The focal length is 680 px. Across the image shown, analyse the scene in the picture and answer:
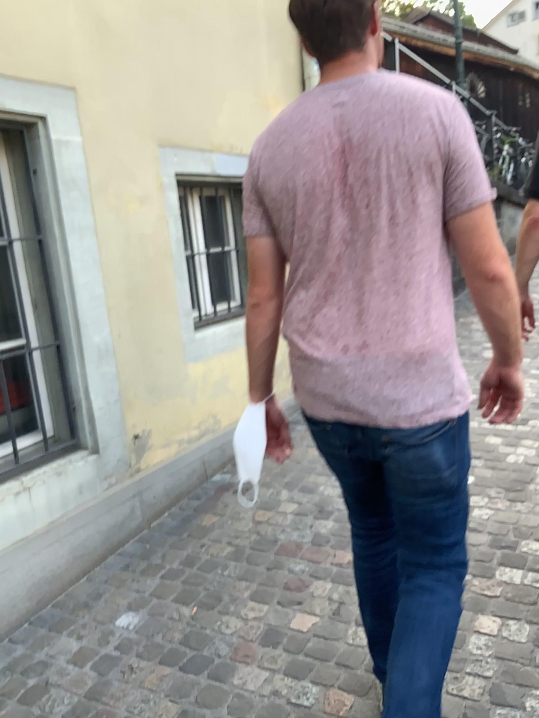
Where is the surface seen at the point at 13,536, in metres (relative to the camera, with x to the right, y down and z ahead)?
(-0.92, 0.64, 2.44)

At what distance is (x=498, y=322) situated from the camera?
4.66 ft

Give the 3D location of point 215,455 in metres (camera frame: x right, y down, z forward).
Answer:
(-0.28, 0.50, 3.49)

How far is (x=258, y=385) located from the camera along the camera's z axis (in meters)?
1.64

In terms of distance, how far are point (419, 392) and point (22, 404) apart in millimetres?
1848

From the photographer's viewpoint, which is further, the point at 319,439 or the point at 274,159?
the point at 319,439

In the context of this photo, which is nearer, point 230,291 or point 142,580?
point 142,580

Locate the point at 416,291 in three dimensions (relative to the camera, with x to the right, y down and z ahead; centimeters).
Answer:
(29, -13, 133)

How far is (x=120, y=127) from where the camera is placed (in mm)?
2938

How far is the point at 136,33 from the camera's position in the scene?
3.01 m

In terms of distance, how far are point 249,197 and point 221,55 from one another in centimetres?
250

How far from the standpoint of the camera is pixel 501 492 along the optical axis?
296 cm

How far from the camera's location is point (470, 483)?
10.0ft

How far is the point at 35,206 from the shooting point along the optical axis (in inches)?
105

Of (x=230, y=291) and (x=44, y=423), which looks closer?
(x=44, y=423)

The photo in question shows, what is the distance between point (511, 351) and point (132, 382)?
1963 mm

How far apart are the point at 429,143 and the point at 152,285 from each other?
2.00 m

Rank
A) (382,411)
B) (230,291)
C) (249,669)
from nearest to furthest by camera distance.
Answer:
(382,411) → (249,669) → (230,291)

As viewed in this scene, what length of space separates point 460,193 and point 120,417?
6.53 ft

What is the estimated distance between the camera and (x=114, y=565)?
2.74 meters

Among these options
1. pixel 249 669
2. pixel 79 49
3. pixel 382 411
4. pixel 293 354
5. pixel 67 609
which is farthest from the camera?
pixel 79 49

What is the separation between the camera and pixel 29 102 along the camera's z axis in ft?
8.20

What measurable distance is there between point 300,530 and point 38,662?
3.66 feet
